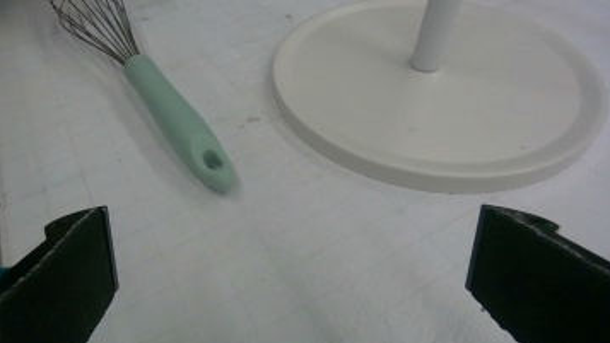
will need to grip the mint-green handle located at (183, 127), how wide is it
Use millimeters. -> 22mm
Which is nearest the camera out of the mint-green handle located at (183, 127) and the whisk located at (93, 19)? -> The mint-green handle
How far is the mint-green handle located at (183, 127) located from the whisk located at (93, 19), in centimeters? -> 22.6cm
